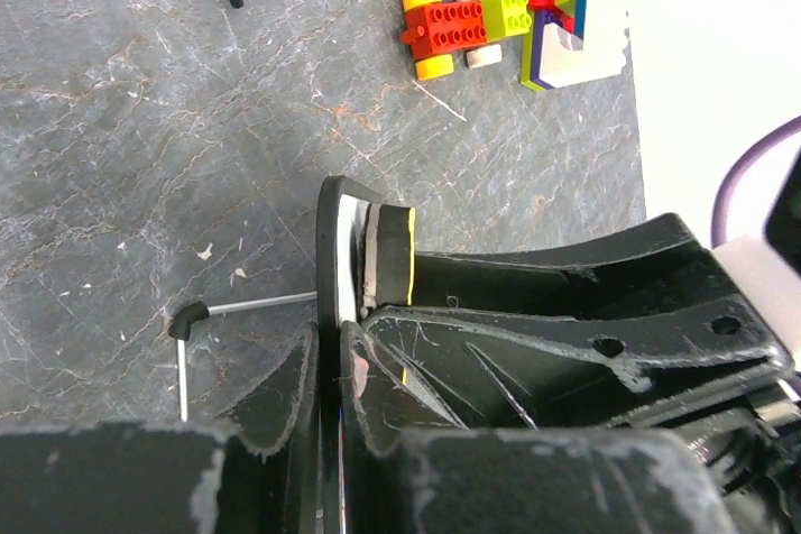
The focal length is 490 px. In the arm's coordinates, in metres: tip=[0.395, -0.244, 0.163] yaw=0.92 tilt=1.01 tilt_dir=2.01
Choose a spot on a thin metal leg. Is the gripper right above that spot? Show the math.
Thin metal leg: at (181, 342)
Where the gripper would land: (173, 296)
Error right in the picture ≈ 0.005 m
Error up in the picture ≈ -0.026 m
Picture right, in the arm's axes = (cos(yaw), sin(yaw)) = (cos(0.92), sin(0.92)) = (0.606, 0.796)
Picture up, in the arm's axes = (-sin(yaw), cos(yaw)) = (-0.796, 0.606)
Move = error right × picture right + error up × picture up = 0.005 × (0.606, 0.796) + (-0.026) × (-0.796, 0.606) = (0.024, -0.012) m
Goal = tip + move = (0.395, -0.244) + (0.024, -0.012) = (0.419, -0.256) m
Length of the move = √(0.024² + (-0.012)²) = 0.027 m
Lined up (within 0.02 m)? 0.027 ≥ 0.02, so no
